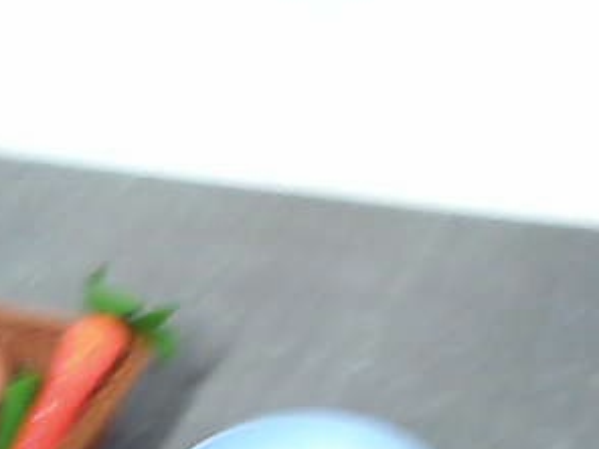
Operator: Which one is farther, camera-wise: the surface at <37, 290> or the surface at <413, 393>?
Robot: the surface at <37, 290>
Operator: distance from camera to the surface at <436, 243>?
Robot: 79.7 cm
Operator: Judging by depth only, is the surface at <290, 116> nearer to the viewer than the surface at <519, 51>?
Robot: no
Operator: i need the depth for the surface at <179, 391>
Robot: 66.1 cm
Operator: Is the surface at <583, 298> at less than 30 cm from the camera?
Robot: no
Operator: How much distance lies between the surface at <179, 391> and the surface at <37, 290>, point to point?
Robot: 20.4 cm
